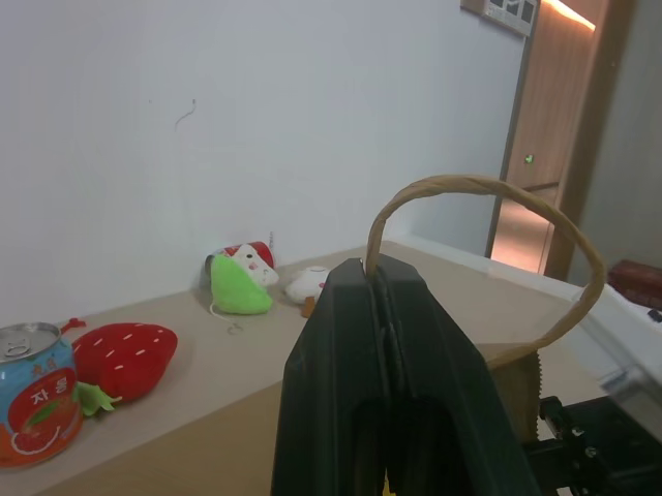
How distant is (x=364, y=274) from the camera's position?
0.277 ft

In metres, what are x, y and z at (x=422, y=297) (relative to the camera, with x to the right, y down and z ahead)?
(0.016, 0.008, 0.073)

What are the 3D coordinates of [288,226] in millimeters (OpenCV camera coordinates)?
(-71, -39, 690)

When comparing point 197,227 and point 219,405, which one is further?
point 197,227

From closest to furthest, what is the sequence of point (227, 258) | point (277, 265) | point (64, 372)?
1. point (64, 372)
2. point (227, 258)
3. point (277, 265)

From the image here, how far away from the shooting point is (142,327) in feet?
1.260

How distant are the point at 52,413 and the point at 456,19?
95.5 cm

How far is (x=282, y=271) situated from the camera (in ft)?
2.228

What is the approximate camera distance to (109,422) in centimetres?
33.9

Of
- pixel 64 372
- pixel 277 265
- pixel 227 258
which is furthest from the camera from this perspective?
pixel 277 265

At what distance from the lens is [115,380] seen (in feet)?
1.089

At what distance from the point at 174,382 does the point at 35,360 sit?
0.436ft

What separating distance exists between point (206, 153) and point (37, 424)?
37.5 centimetres

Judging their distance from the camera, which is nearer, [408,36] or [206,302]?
[206,302]

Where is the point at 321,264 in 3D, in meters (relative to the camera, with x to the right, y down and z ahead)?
(-0.017, 0.024, 0.733)

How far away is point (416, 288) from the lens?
0.245 ft

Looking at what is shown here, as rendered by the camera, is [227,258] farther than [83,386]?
Yes

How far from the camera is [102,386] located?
0.327 m

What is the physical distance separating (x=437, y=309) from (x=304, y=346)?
2.3 cm

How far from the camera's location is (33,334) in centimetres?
30.2

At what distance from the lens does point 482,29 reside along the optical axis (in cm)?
93.3

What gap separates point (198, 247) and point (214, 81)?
0.226m

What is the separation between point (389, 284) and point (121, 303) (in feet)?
1.738
